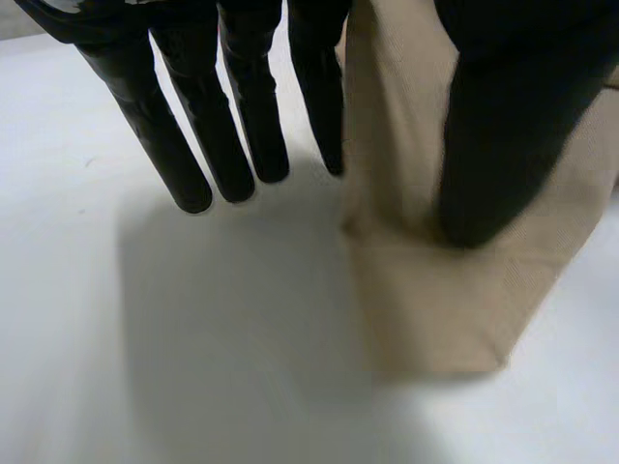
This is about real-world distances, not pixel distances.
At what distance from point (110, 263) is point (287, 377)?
0.150 m

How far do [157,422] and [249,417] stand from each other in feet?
0.158

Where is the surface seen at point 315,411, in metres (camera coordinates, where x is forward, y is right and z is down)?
(0.193, 0.003, 0.090)

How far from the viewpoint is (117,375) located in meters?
0.213

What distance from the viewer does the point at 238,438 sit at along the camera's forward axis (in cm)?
18.8

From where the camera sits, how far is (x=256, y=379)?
206 mm

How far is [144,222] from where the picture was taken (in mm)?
283

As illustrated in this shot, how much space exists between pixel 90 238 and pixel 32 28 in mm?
489

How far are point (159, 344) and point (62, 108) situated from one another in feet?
1.000

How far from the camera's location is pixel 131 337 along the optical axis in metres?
0.227

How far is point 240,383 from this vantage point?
8.07 inches

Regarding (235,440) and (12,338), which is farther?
(12,338)

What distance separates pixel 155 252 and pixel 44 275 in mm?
76

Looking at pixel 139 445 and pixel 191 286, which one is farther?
pixel 191 286

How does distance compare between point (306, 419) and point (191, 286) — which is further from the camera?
point (191, 286)

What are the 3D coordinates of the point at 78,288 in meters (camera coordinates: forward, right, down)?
(0.251, -0.154, 0.036)

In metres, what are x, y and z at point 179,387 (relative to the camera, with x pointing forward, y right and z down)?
(0.207, -0.072, 0.083)

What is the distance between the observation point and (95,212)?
0.293 metres

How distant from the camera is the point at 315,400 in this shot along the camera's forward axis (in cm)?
19.6

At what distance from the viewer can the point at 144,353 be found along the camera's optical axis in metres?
0.220

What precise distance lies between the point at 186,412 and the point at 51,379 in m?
0.084
